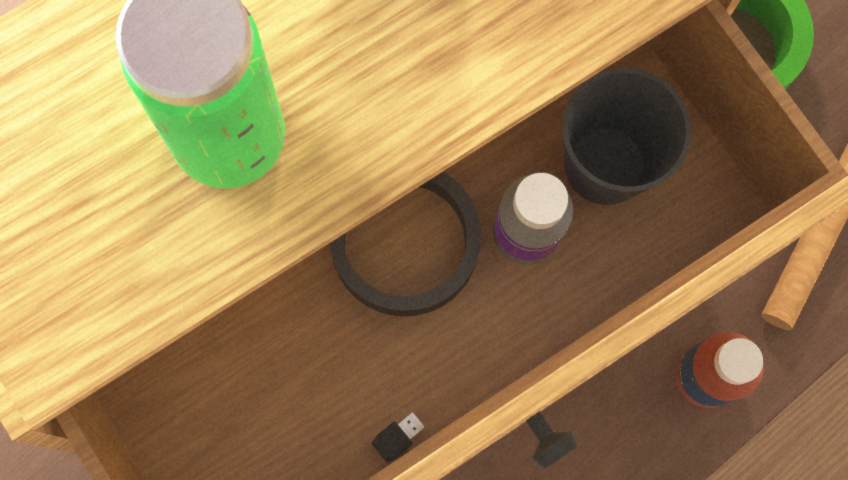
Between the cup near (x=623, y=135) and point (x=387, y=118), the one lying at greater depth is the cup near (x=623, y=135).
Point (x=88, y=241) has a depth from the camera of sixty-seven centimetres.
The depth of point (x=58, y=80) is sixty-nine centimetres.
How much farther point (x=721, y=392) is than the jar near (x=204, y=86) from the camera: thirty-six centimetres.
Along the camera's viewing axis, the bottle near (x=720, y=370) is eighty-eight centimetres out.
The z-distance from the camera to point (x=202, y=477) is seventy-nine centimetres.
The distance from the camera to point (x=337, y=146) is sixty-eight centimetres.
